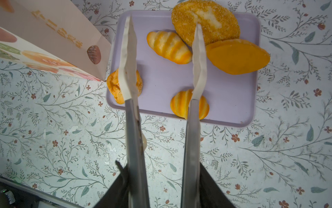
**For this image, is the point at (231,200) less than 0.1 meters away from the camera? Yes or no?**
No

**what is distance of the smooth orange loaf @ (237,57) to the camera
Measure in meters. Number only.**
0.247

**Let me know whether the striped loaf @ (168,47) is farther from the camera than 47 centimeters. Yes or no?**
No

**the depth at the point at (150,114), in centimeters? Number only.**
30.1

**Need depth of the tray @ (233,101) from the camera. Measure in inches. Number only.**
11.3

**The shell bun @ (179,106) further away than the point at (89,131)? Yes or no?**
No

